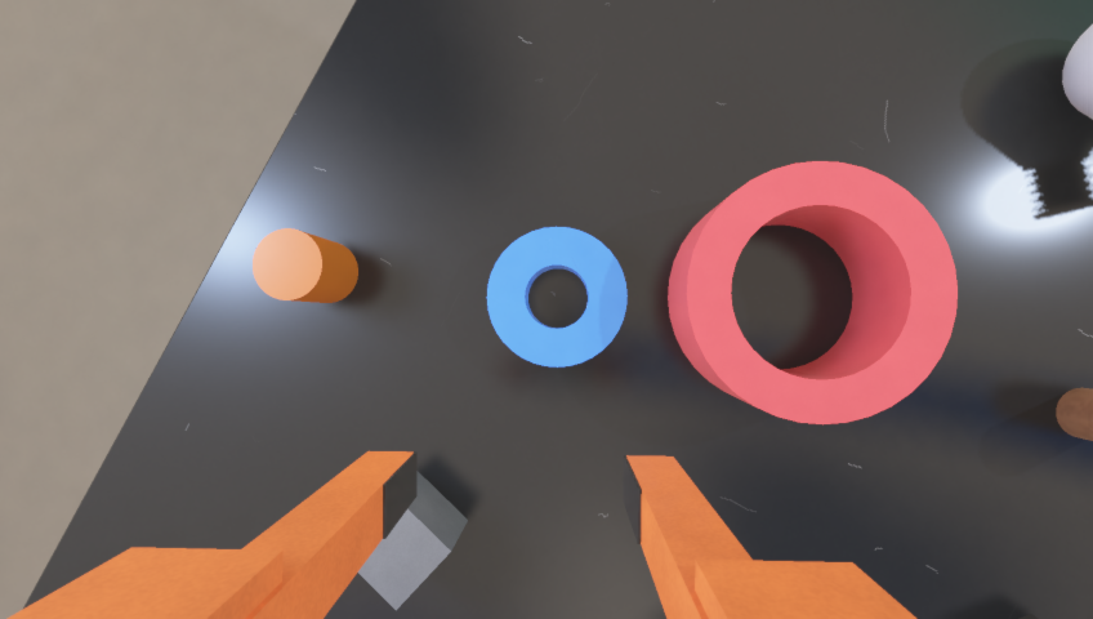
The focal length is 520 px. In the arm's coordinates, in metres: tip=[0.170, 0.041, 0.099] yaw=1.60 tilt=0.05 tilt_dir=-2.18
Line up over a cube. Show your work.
Cube: at (414, 544)
Going straight down, the gripper lands at: (546, 402)
Offset right in the picture ≈ -0.059 m
Offset up in the picture ≈ -0.061 m
Picture right, in the arm's axes = (cos(yaw), sin(yaw)) = (cos(1.60), sin(1.60)) = (-0.029, 1.000)
Picture up, in the arm's axes = (-sin(yaw), cos(yaw)) = (-1.000, -0.029)
Move = offset right * picture right + offset up * picture up = -0.059 * (-0.029, 1.000) + (-0.061) * (-1.000, -0.029) = (0.063, -0.057) m
Goal = tip + move = (0.170, 0.041) + (0.063, -0.057) = (0.233, -0.016) m
Distance to move = sqrt(0.063^2 + (-0.057)^2) = 0.085 m
Lined up before the move (within 0.02 m)? 0.085 >= 0.02, so no
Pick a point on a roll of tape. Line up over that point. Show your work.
Roll of tape: at (557, 255)
Going straight down, the gripper lands at: (546, 402)
Offset right in the picture ≈ 0.005 m
Offset up in the picture ≈ 0.077 m
Picture right, in the arm's axes = (cos(yaw), sin(yaw)) = (cos(1.60), sin(1.60)) = (-0.029, 1.000)
Picture up, in the arm's axes = (-sin(yaw), cos(yaw)) = (-1.000, -0.029)
Move = offset right * picture right + offset up * picture up = 0.005 * (-0.029, 1.000) + 0.077 * (-1.000, -0.029) = (-0.077, 0.003) m
Goal = tip + move = (0.170, 0.041) + (-0.077, 0.003) = (0.093, 0.044) m
Distance to move = sqrt((-0.077)^2 + 0.003^2) = 0.077 m
Lined up before the move (within 0.02 m)? 0.077 >= 0.02, so no
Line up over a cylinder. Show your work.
Cylinder: at (304, 267)
Going straight down, the gripper lands at: (546, 402)
Offset right in the picture ≈ -0.113 m
Offset up in the picture ≈ 0.067 m
Picture right, in the arm's axes = (cos(yaw), sin(yaw)) = (cos(1.60), sin(1.60)) = (-0.029, 1.000)
Picture up, in the arm's axes = (-sin(yaw), cos(yaw)) = (-1.000, -0.029)
Move = offset right * picture right + offset up * picture up = -0.113 * (-0.029, 1.000) + 0.067 * (-1.000, -0.029) = (-0.064, -0.115) m
Goal = tip + move = (0.170, 0.041) + (-0.064, -0.115) = (0.106, -0.074) m
Distance to move = sqrt((-0.064)^2 + (-0.115)^2) = 0.132 m
Lined up before the move (within 0.02 m)? 0.132 >= 0.02, so no
